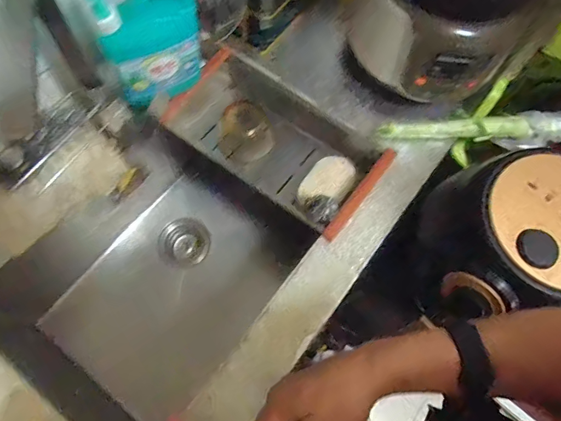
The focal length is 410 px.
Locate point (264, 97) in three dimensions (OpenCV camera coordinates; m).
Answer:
(-0.031, -0.217, 0.786)

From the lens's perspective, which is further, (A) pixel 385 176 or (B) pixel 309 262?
(A) pixel 385 176

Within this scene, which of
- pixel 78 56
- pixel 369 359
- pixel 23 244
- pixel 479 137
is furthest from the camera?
pixel 479 137

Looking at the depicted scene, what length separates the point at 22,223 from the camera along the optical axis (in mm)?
644

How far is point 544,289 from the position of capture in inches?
19.56

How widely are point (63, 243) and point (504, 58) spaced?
93.0 centimetres

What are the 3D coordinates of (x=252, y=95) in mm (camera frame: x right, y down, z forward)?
(-56, -224, 792)

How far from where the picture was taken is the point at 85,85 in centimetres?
57.5

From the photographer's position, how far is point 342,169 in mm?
731

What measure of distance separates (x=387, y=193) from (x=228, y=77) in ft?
1.24

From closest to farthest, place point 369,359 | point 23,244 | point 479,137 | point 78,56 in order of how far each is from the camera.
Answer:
point 369,359 → point 78,56 → point 23,244 → point 479,137

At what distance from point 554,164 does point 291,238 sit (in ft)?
1.59

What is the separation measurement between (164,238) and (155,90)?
1.052 ft

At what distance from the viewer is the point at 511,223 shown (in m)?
0.52

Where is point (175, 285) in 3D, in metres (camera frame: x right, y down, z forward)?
(-0.220, 0.156, 0.837)

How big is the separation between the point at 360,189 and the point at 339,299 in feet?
0.65

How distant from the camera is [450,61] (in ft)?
2.12

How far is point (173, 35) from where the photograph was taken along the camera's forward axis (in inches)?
23.94

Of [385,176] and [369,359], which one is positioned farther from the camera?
[385,176]

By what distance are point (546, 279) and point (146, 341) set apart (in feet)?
2.18

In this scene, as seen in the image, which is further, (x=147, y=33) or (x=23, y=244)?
(x=23, y=244)

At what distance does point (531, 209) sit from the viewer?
0.53 m

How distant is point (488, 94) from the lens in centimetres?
71.0
